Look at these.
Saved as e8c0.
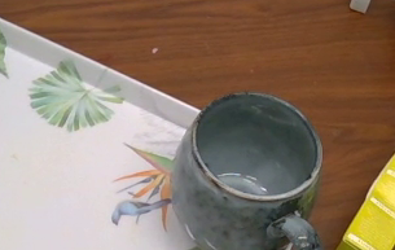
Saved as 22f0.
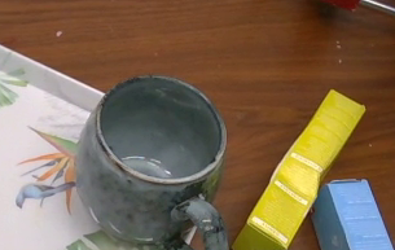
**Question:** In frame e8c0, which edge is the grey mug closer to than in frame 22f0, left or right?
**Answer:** Right.

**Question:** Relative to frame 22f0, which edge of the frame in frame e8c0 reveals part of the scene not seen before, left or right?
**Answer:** Left.

